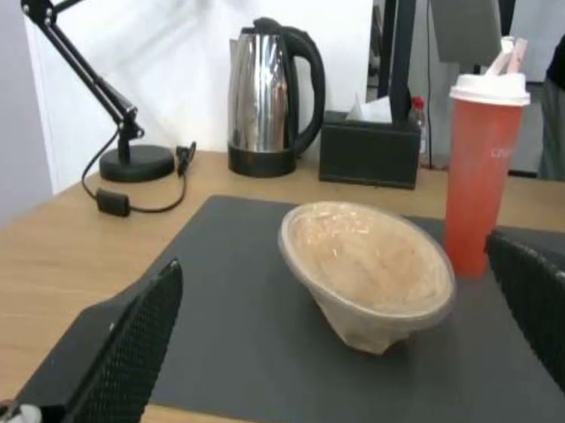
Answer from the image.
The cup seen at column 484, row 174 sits 427mm from the camera.
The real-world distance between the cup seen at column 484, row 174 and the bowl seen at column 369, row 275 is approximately 166mm.
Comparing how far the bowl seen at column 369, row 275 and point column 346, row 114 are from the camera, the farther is point column 346, row 114.
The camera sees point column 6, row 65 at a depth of 909mm.
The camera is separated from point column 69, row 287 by 432mm.
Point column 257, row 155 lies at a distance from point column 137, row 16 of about 404mm.
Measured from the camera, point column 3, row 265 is 469mm away.
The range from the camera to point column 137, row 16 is 887mm.
